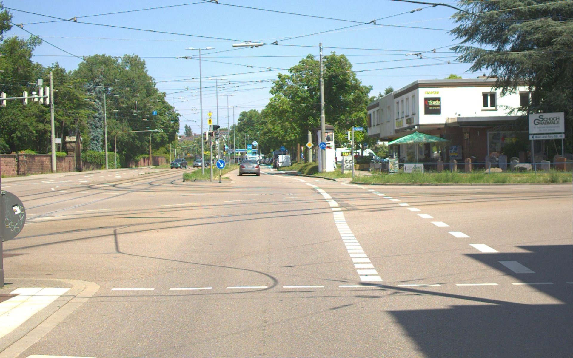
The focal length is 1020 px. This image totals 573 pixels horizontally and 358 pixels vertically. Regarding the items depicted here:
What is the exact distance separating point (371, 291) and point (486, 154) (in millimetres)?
63744

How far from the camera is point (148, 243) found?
17927mm

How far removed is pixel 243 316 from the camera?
994 centimetres

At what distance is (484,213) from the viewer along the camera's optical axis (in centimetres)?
2580

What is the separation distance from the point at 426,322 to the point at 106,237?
1084cm

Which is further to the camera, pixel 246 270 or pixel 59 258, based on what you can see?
pixel 59 258

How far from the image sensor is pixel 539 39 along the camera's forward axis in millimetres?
61205

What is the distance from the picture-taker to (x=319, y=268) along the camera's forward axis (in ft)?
45.7

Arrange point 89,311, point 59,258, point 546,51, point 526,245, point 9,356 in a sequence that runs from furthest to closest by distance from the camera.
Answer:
point 546,51 > point 526,245 > point 59,258 > point 89,311 > point 9,356

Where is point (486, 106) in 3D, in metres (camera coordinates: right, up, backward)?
(15.16, 5.17, -76.61)

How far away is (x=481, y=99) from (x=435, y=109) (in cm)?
353

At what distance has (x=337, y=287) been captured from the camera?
1196 cm

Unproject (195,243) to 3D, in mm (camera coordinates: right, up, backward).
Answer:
(-1566, -1187, -17935)

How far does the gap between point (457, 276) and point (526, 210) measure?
14353mm

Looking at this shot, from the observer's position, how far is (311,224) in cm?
2267

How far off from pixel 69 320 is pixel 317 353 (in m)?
2.96

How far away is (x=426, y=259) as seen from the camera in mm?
14854

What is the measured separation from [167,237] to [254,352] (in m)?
11.3

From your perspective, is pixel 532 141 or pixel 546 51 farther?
pixel 532 141

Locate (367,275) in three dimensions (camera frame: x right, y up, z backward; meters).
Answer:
(1.07, -1.27, -13.14)

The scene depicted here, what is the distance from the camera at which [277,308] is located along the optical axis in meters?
10.4

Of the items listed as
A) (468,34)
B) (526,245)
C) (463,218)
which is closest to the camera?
(526,245)

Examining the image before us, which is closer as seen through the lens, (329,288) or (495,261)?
(329,288)
